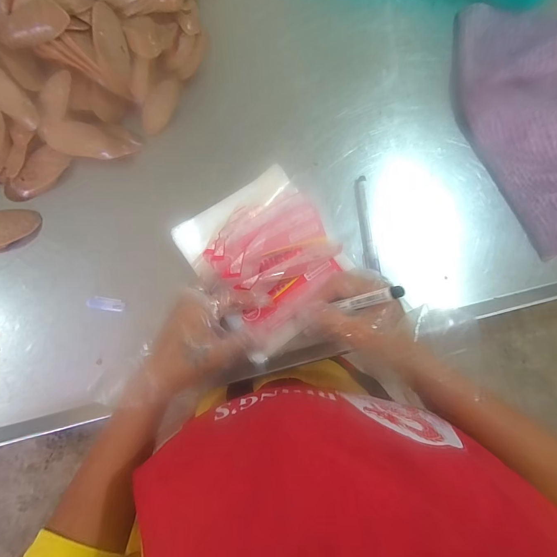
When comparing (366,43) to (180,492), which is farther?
(366,43)

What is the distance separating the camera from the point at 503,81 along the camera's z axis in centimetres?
43.2

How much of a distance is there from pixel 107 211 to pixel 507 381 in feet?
4.963

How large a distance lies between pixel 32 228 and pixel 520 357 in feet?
5.324

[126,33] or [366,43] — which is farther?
[366,43]

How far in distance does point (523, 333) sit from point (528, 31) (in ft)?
4.047

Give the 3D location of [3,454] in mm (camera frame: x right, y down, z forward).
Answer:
(-986, 625, 1081)

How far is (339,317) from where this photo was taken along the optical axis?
28.0 cm

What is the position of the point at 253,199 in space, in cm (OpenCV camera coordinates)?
(-3.3, -9.5, 36.9)

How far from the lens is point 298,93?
43.1 cm

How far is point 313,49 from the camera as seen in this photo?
17.43 inches

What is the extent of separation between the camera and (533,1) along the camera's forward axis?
0.446 m

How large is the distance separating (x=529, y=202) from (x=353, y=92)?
0.269 metres

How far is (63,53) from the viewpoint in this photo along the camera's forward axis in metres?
0.335

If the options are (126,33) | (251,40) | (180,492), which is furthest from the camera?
(251,40)

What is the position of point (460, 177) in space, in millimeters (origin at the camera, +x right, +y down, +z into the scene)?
(238, -135, 431)

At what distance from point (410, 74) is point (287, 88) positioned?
0.573 ft

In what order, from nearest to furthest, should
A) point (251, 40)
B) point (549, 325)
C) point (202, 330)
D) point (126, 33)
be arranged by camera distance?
1. point (202, 330)
2. point (126, 33)
3. point (251, 40)
4. point (549, 325)

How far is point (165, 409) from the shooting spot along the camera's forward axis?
0.278m

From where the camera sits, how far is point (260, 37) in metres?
0.445

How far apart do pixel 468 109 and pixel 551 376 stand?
4.549 ft

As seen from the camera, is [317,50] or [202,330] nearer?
[202,330]

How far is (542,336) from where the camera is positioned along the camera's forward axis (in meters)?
1.376
